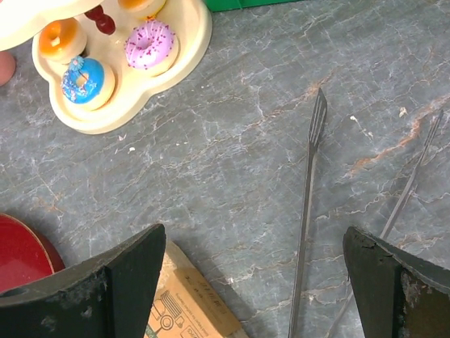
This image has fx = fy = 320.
The along-axis distance from the fingertips to the blue donut at column 89, row 69 works out to 11.7 inches.
The left-right offset of the red plate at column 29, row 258 with respect to the end effector is 11.3 inches left.
Laterally, the blue donut at column 89, row 69 lies away from the gripper tips by 8.2 inches left.
Along the gripper's pointing direction, the purple donut at column 149, row 44 lies ahead of the fingertips by 12.1 inches.
